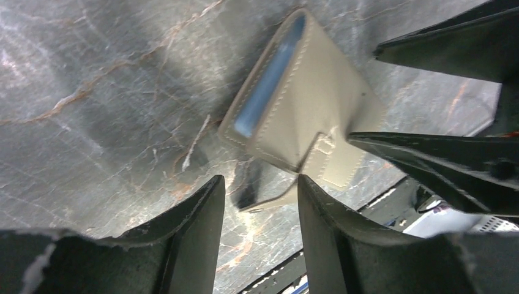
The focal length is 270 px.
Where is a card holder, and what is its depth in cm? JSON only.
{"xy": [307, 101], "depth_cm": 13.8}
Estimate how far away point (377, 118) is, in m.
0.19
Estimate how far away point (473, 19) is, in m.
0.13
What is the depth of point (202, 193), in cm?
11.2
